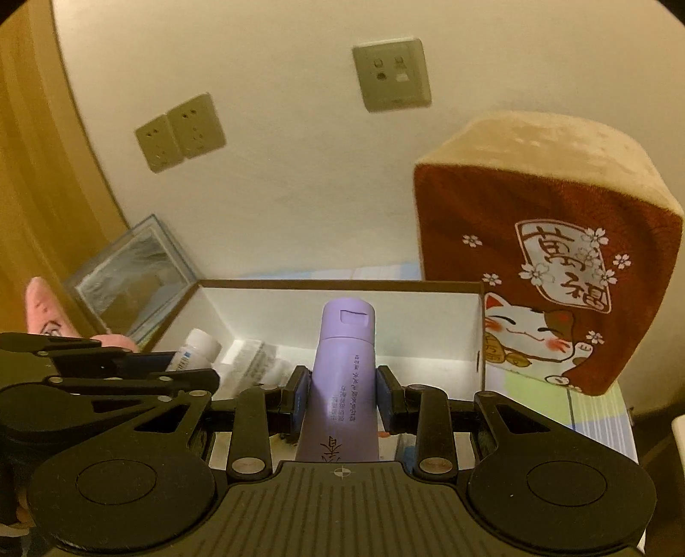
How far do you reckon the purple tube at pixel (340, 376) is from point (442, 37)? 38.7 centimeters.
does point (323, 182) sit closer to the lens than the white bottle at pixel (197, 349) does No.
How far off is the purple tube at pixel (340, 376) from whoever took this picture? 12.5 centimeters.
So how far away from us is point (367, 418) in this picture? 11.7 centimeters.
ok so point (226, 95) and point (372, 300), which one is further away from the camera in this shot Point (226, 95).
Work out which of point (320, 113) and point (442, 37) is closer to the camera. Point (442, 37).
